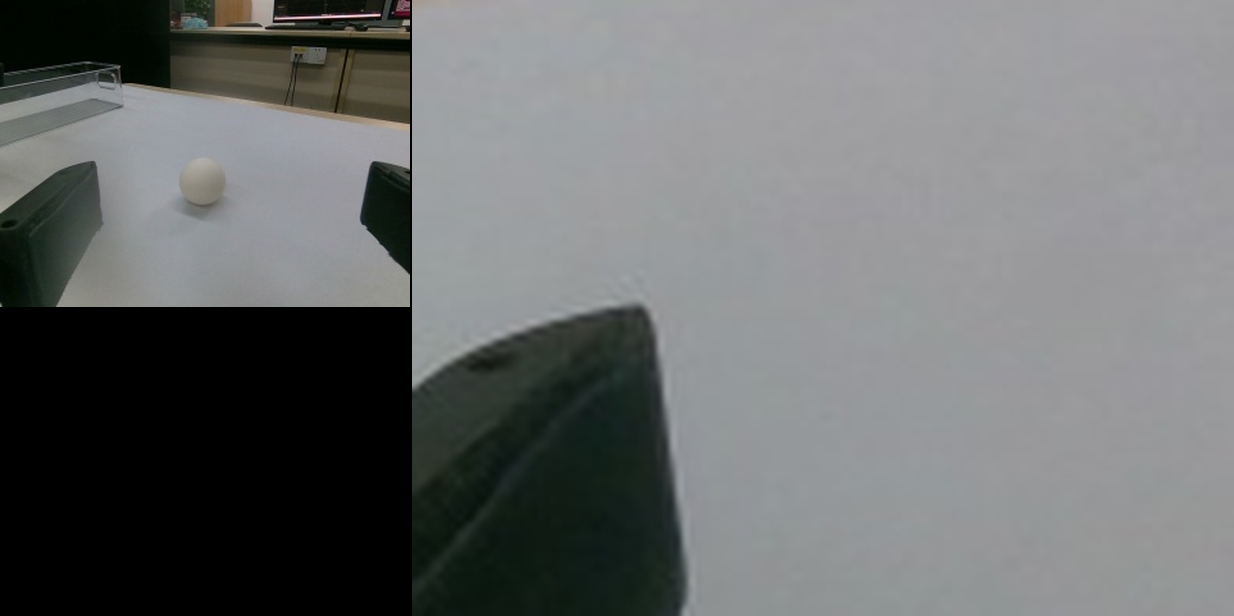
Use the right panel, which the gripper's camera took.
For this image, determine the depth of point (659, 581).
8.7 centimeters.
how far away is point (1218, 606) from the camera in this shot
21.6 centimeters.
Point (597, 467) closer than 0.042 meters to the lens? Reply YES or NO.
NO.
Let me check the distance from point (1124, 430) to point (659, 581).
17.8 centimeters.
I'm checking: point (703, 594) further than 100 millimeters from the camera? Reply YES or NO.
YES.
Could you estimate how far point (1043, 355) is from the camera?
27.4 centimeters.
